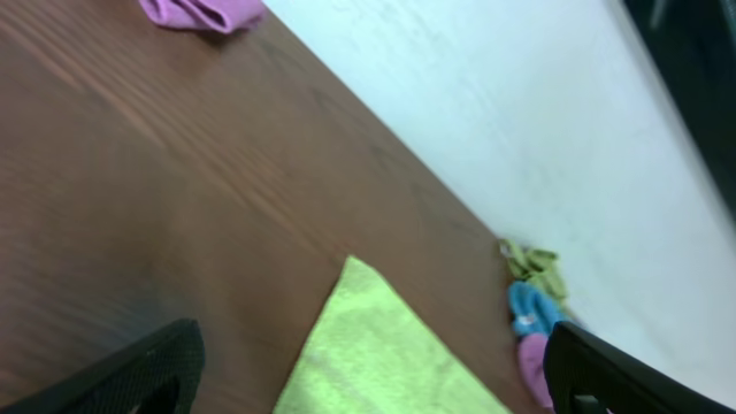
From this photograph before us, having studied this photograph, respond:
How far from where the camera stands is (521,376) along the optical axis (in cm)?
53.8

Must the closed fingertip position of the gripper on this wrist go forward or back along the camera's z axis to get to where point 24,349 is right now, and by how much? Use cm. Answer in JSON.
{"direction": "forward", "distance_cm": 7.0}

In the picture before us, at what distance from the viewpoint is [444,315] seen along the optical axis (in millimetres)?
461

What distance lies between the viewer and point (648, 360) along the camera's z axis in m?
1.065

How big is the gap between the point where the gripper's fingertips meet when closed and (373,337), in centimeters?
26.1

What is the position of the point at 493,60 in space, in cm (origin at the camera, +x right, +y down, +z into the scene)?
(19.5, -23.3, 58.7)

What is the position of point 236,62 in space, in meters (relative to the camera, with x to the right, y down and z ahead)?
(-0.145, -0.157, 0.402)

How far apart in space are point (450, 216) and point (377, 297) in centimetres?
31.4

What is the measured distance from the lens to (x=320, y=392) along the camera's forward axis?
0.881ft

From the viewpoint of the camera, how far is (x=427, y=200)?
61.2 centimetres

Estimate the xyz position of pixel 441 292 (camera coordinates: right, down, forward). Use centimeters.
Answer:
(9.1, 11.0, 48.5)

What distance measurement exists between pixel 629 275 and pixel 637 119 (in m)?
0.410

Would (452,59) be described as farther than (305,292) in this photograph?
Yes

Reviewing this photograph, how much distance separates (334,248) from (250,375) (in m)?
0.151

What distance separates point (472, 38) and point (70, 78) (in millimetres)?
510

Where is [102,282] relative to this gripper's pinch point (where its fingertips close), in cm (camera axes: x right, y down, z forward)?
(-14.5, 0.7, 10.6)

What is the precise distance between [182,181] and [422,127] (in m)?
0.468

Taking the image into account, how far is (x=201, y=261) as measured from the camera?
0.252 meters

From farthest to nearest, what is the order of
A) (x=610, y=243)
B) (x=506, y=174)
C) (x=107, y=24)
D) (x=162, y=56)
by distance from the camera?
1. (x=610, y=243)
2. (x=506, y=174)
3. (x=162, y=56)
4. (x=107, y=24)

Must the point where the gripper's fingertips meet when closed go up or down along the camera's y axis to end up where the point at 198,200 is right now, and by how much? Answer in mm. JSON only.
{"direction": "up", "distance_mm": 39}

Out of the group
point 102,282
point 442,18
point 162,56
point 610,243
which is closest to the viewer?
point 102,282

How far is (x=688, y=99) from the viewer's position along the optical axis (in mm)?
599

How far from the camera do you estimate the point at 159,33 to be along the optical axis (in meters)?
0.333

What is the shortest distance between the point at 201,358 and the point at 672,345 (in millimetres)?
1305

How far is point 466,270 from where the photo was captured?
58.3cm

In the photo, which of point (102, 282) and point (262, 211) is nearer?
point (102, 282)

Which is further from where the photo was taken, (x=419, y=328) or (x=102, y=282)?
(x=419, y=328)
